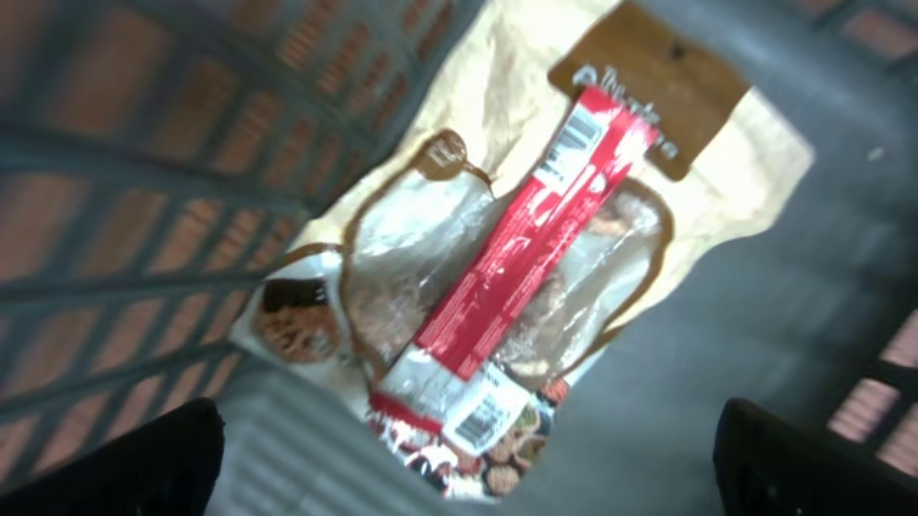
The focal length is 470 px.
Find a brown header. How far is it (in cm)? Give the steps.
Position in the image: (660, 86)
Edge pixels: (588, 32), (716, 134)
Apparent size = sqrt((716 - 588)^2 + (134 - 32)^2) = 164 px
Physical size ≈ 6.8 cm
Depth = focal length * physical size / apparent size = 470 * 6.8 / 164 = 19.5 cm
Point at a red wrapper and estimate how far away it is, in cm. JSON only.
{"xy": [531, 244], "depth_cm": 18.5}
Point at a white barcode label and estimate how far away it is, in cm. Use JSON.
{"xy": [488, 420], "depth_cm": 19.8}
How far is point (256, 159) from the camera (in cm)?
14.0
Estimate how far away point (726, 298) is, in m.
0.213
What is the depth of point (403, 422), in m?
0.199
